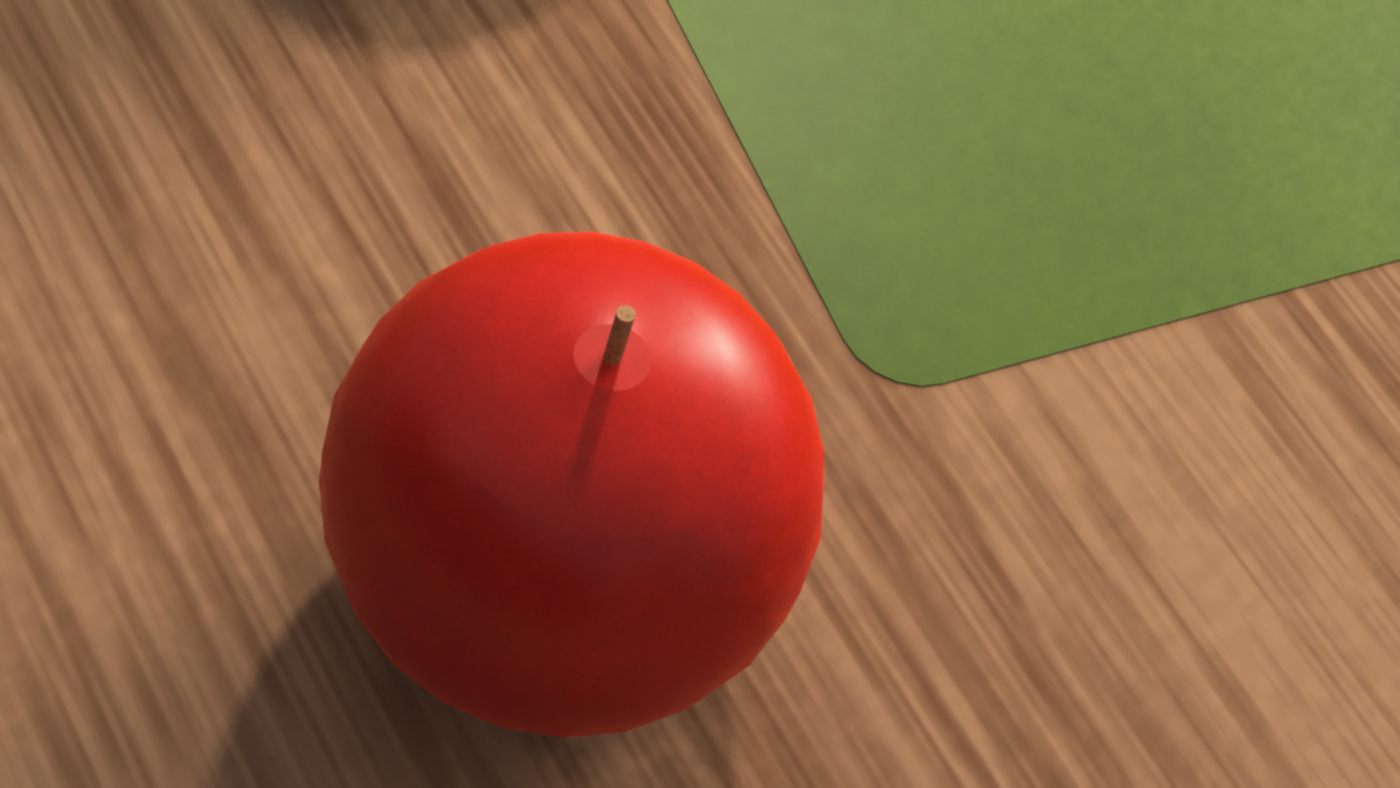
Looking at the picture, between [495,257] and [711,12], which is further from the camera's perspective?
[711,12]

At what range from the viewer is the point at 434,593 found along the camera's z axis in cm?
27.1

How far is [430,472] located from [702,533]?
1.41 inches

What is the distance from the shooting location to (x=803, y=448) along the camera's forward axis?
0.28 meters

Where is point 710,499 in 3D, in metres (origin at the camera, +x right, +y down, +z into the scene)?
(0.001, 0.014, 0.271)

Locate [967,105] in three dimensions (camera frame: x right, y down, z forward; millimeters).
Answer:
(51, -55, 400)

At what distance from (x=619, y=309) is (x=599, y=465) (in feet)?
0.07

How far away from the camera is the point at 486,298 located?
279 millimetres

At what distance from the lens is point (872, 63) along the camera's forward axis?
401 mm

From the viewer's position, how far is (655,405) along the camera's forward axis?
271 mm

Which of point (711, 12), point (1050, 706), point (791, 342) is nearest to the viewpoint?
point (1050, 706)

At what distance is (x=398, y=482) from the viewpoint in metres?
0.27

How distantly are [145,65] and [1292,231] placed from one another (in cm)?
21.5

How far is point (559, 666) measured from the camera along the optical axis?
27.2 cm

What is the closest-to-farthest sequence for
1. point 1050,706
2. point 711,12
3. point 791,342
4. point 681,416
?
point 681,416
point 1050,706
point 791,342
point 711,12

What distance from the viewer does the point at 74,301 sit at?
0.34 meters

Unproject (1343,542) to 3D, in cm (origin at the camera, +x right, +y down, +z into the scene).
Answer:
(11.2, 2.6, 36.3)

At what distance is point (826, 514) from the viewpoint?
34.5cm

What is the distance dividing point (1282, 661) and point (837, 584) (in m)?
0.08

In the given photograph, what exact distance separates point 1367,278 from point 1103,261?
0.177ft

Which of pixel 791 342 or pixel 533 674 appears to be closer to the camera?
pixel 533 674
